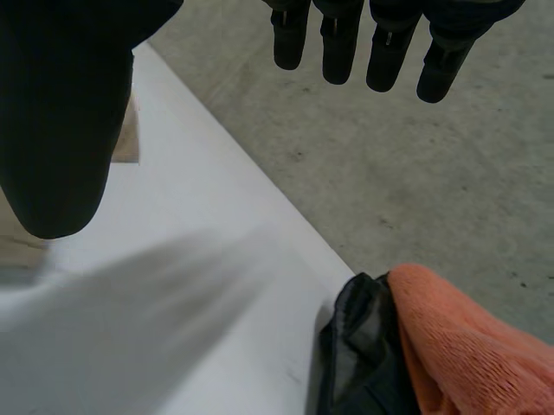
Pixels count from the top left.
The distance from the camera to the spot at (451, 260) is 0.60 metres.
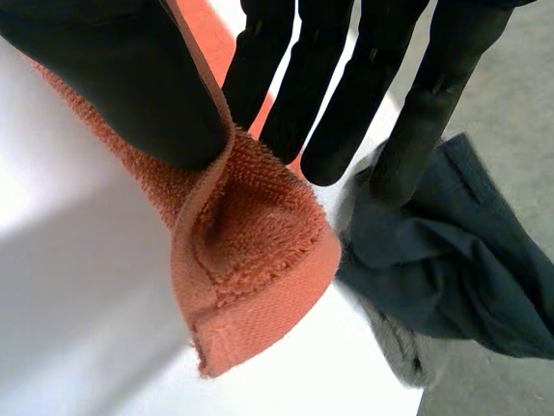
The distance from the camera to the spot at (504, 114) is 0.62 metres.
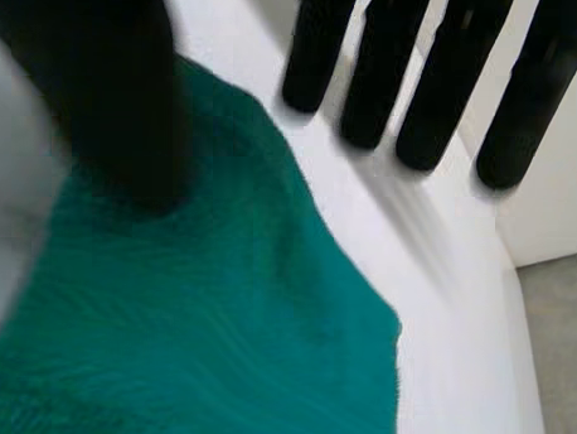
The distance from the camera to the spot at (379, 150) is 0.37 metres.
